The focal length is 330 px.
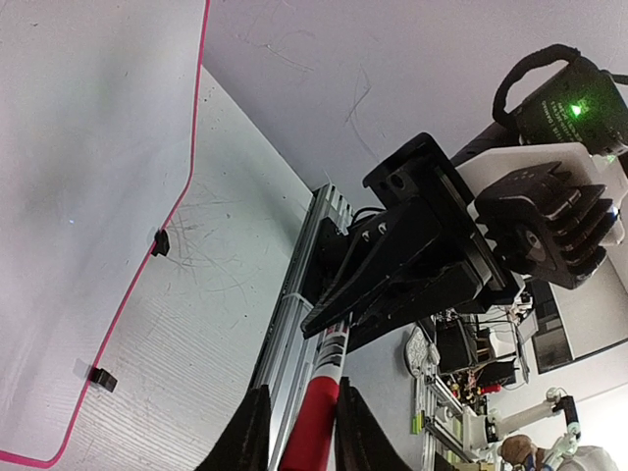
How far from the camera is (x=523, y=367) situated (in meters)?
1.858

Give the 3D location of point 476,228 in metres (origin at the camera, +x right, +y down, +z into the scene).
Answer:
(0.084, -0.001, 0.149)

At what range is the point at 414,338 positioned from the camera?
750mm

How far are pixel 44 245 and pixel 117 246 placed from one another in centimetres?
9.9

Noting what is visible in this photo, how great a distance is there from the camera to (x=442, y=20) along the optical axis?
45.3 cm

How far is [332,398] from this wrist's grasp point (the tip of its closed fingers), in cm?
1.0

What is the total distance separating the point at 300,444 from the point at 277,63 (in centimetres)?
61.2

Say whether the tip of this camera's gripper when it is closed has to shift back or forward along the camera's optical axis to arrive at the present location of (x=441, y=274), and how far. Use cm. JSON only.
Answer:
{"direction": "forward", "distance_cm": 5.3}

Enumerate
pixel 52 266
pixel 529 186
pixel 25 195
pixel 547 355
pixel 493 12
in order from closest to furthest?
pixel 529 186 → pixel 25 195 → pixel 52 266 → pixel 493 12 → pixel 547 355

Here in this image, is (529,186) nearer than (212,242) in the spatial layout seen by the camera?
Yes

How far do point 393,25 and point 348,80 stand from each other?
0.436 ft

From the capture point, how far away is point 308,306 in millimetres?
511

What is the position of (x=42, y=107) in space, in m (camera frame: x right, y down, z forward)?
(-0.119, -0.055, 0.112)

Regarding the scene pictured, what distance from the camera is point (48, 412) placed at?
7.57 inches

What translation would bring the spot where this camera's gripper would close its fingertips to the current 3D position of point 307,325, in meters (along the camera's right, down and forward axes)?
(0.001, -0.007, 0.057)

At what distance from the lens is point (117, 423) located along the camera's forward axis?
23.7cm

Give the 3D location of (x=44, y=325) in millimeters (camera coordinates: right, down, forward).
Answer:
(-150, 55, 146)

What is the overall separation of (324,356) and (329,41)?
554mm

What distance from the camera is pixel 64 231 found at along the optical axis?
157 millimetres

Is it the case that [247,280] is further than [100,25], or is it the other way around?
[247,280]

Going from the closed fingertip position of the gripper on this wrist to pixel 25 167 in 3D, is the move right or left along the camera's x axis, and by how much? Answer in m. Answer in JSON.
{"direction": "left", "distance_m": 0.126}

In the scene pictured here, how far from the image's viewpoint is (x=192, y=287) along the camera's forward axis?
0.374m

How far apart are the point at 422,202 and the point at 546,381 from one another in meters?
4.929

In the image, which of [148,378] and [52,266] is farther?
[148,378]

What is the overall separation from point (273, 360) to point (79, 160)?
34.7 centimetres

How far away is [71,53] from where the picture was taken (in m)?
0.118

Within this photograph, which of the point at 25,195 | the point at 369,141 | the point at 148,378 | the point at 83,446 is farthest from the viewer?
the point at 369,141
